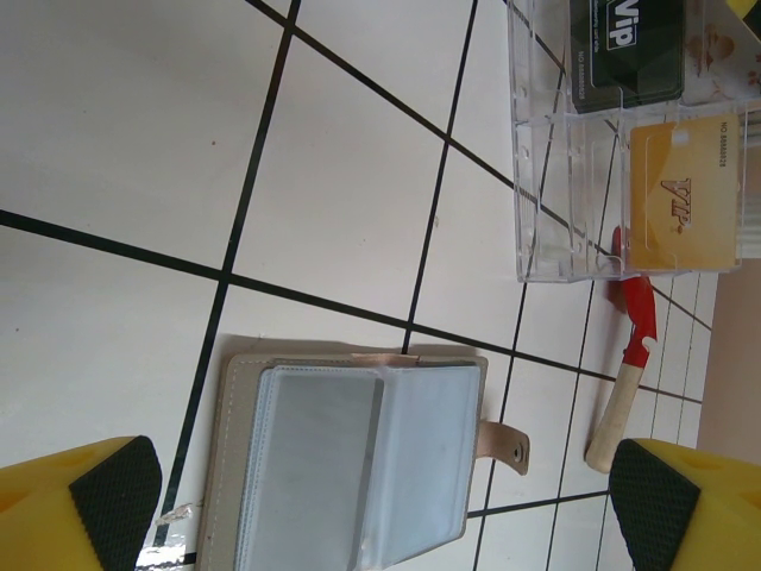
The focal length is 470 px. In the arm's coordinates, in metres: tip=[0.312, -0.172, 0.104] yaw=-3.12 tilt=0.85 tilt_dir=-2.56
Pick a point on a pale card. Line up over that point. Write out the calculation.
Pale card: at (723, 48)
Spot straight below the gripper: (191, 377)
Gap right in the image: about 0.267 m
Gap up in the image: about 0.162 m
Image right, in the arm's axes = (cos(yaw), sin(yaw)) = (cos(-3.12), sin(-3.12)) = (-1.000, -0.022)
Image up, in the arm's axes = (-sin(yaw), cos(yaw)) = (0.022, -1.000)
Move = gap right * image right + gap up * image up = 0.267 * (-1.000, -0.022) + 0.162 * (0.022, -1.000) = (-0.263, -0.168) m
Target = tip + move = (0.312, -0.172) + (-0.263, -0.168) = (0.049, -0.340) m
Length of the move = sqrt((-0.263)^2 + (-0.168)^2) = 0.312 m
Lined up before moving (within 0.02 m)? 0.312 >= 0.02, so no
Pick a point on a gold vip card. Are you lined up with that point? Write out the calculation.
Gold vip card: at (678, 190)
Spot straight below the gripper: (191, 377)
Gap right in the image: about 0.258 m
Gap up in the image: about 0.082 m
Image right, in the arm's axes = (cos(yaw), sin(yaw)) = (cos(-3.12), sin(-3.12)) = (-1.000, -0.022)
Image up, in the arm's axes = (-sin(yaw), cos(yaw)) = (0.022, -1.000)
Move = gap right * image right + gap up * image up = 0.258 * (-1.000, -0.022) + 0.082 * (0.022, -1.000) = (-0.256, -0.088) m
Target = tip + move = (0.312, -0.172) + (-0.256, -0.088) = (0.056, -0.260) m
Length of the move = sqrt((-0.256)^2 + (-0.088)^2) = 0.271 m
Lined up (within 0.02 m)? 0.271 >= 0.02, so no
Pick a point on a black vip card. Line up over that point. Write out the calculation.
Black vip card: at (627, 48)
Spot straight below the gripper: (191, 377)
Gap right in the image: about 0.222 m
Gap up in the image: about 0.160 m
Image right, in the arm's axes = (cos(yaw), sin(yaw)) = (cos(-3.12), sin(-3.12)) = (-1.000, -0.022)
Image up, in the arm's axes = (-sin(yaw), cos(yaw)) = (0.022, -1.000)
Move = gap right * image right + gap up * image up = 0.222 * (-1.000, -0.022) + 0.160 * (0.022, -1.000) = (-0.218, -0.165) m
Target = tip + move = (0.312, -0.172) + (-0.218, -0.165) = (0.094, -0.337) m
Length of the move = sqrt((-0.218)^2 + (-0.165)^2) = 0.273 m
Lined up before moving (within 0.02 m)? 0.273 >= 0.02, so no
